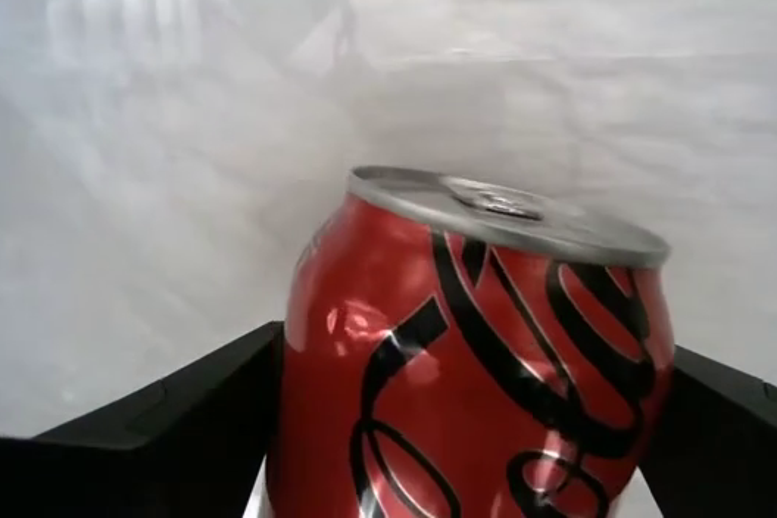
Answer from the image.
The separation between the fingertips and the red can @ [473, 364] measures 4 cm.
